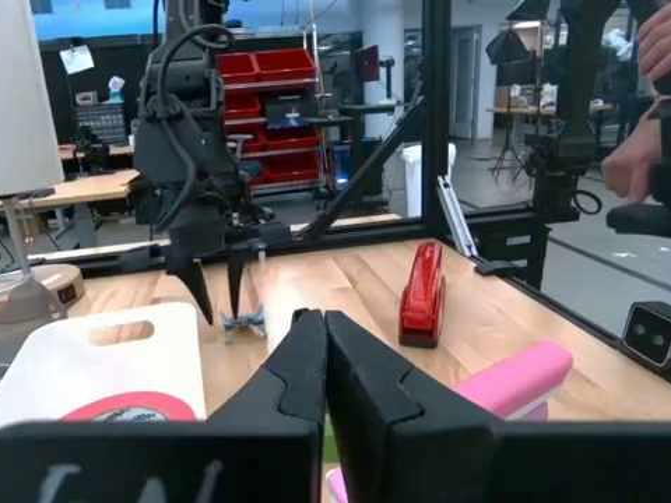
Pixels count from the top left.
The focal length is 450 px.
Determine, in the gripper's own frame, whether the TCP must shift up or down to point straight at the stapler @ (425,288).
down

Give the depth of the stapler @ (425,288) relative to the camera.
487 millimeters

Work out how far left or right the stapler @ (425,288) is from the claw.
140 millimeters to the right

